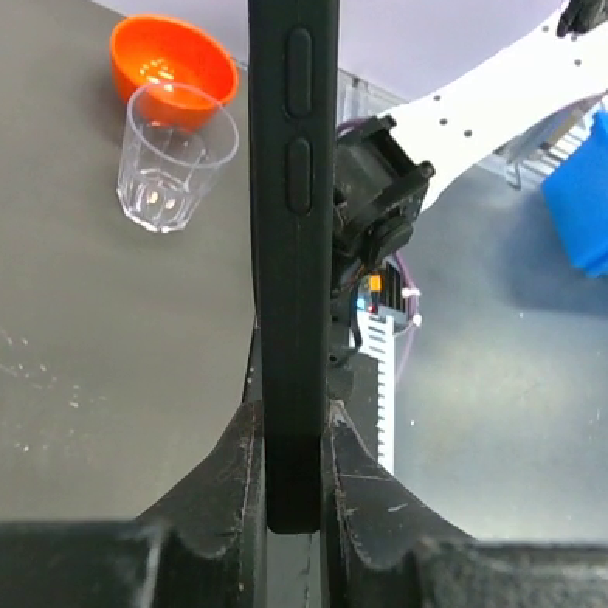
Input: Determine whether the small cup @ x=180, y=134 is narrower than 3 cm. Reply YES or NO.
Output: NO
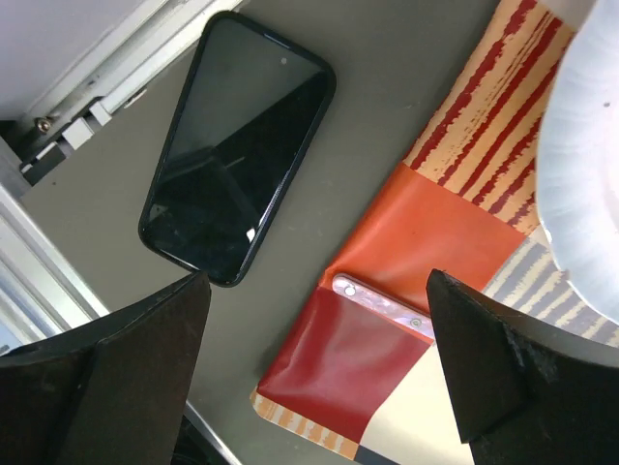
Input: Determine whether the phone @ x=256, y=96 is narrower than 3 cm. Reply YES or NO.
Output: NO
